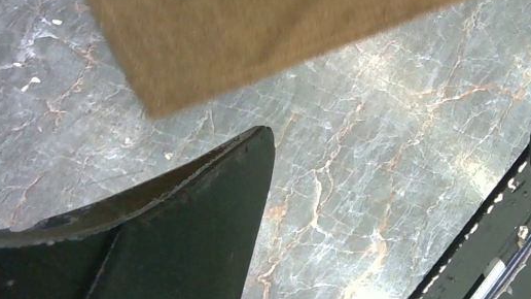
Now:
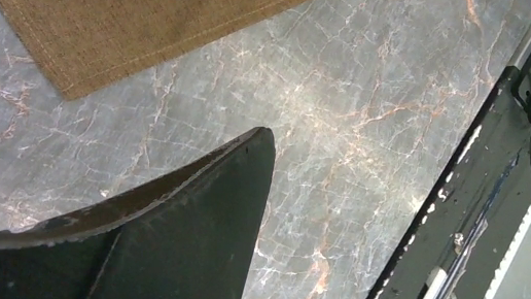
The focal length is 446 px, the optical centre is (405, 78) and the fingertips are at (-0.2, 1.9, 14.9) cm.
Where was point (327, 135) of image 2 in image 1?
[399, 113]
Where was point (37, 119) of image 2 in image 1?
[105, 74]
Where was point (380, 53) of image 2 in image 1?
[465, 26]
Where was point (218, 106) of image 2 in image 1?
[288, 73]
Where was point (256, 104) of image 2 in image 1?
[328, 74]
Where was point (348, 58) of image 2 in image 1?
[430, 30]
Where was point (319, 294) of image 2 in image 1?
[374, 274]
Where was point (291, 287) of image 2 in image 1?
[347, 265]
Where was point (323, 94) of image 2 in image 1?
[399, 68]
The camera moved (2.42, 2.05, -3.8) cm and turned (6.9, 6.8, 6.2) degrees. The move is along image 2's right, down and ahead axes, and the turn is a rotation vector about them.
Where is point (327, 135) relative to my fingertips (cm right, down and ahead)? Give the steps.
Same point in image 1: (399, 113)
Lens distortion: small
Without the rotation = (399, 113) rotated by (-6.9, -6.8, -6.2) degrees = (352, 172)
Disparity in y = 172 − 135 = 37 px
Pixels from centre = 172 − 78 = 94 px
Depth = (focal length × move down − pixels from centre × move ahead) ÷ disparity = (446 × 2.05 − 94 × (-3.8)) ÷ 37 = (914.3 − (-357.2)) ÷ 37 = 1271.5 ÷ 37 = 34.4 cm
Right of the camera = (x − centre x) × depth ÷ focal length = (327 − 405) × 34.4 ÷ 446 = -6.0 cm
Down from the camera = (y − centre y) × depth ÷ focal length = (135 − 78) × 34.4 ÷ 446 = 4.4 cm
From the fingertips = (right, down, depth) − fingertips = (-6.0, 4.4, 34.4) − (-0.2, 1.9, 14.9) = (-5.8, 2.5, 19.5) cm
If I closed now, would that point be between the fingertips? no
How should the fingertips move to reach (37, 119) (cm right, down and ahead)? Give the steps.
Same point in image 1: (105, 74)
Lens distortion: small
Without the rotation = (105, 74) rotated by (-6.9, -6.8, -6.2) degrees = (22, 169)
Disparity in y = 169 − 119 = 50 px
Pixels from centre = 169 − 78 = 91 px
Depth = (focal length × move down − pixels from centre × move ahead) ÷ disparity = (446 × 2.05 − 91 × (-3.8)) ÷ 50 = (914.3 − (-345.8)) ÷ 50 = 1260.1 ÷ 50 = 25.2 cm
Right of the camera ≈ -21.1 cm
Down from the camera ≈ 2.3 cm
From the fingertips = (right, down, depth) − fingertips = (-21.1, 2.3, 25.2) − (-0.2, 1.9, 14.9) = (-20.9, 0.4, 10.3) cm
If I closed now, would that point be between the fingertips? no
